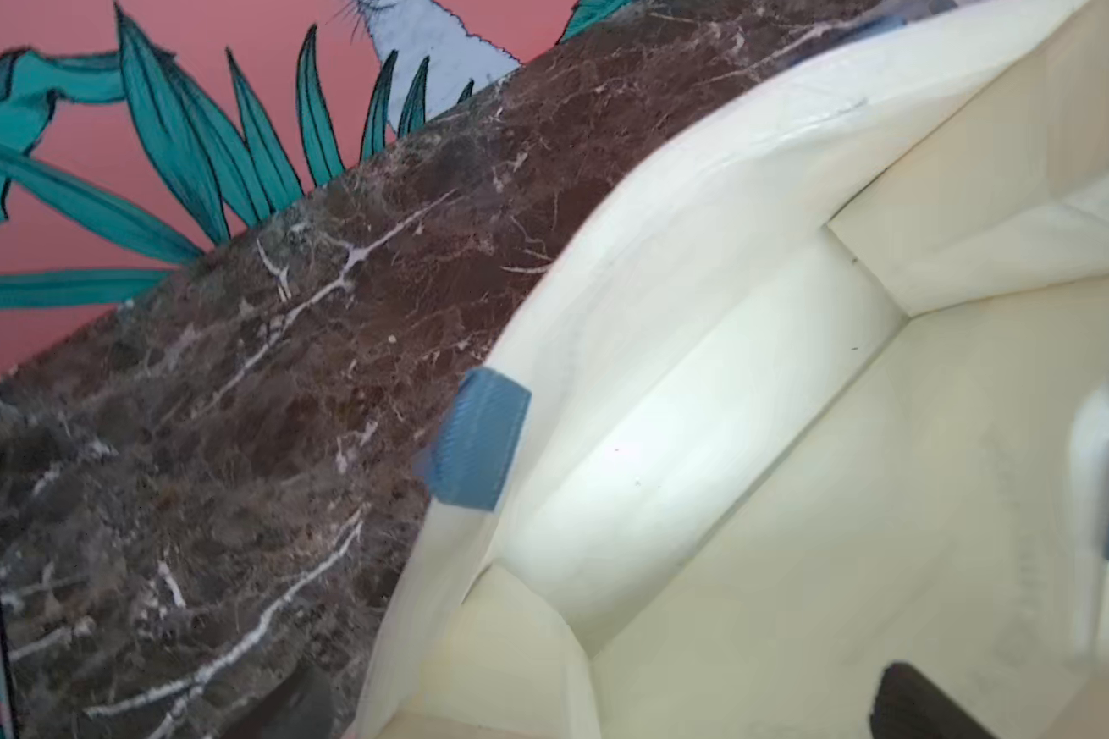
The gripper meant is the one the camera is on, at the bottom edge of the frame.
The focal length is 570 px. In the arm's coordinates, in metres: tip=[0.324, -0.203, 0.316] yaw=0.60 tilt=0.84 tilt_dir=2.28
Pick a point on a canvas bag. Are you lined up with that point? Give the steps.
Canvas bag: pixel (819, 347)
Where the gripper would land if lowered straight down: (656, 632)
Error right in the picture ≈ 0.100 m
Error up in the picture ≈ 0.140 m
Picture right, in the arm's axes = (cos(yaw), sin(yaw)) = (cos(0.60), sin(0.60)) = (0.825, 0.565)
Picture up, in the arm's axes = (-sin(yaw), cos(yaw)) = (-0.565, 0.825)
Move = error right * picture right + error up * picture up = 0.100 * (0.825, 0.565) + 0.140 * (-0.565, 0.825) = (0.003, 0.172) m
Goal = tip + move = (0.324, -0.203) + (0.003, 0.172) = (0.327, -0.031) m
Length of the move = sqrt(0.003^2 + 0.172^2) = 0.172 m
Lined up (within 0.02 m)? 0.172 >= 0.02, so no
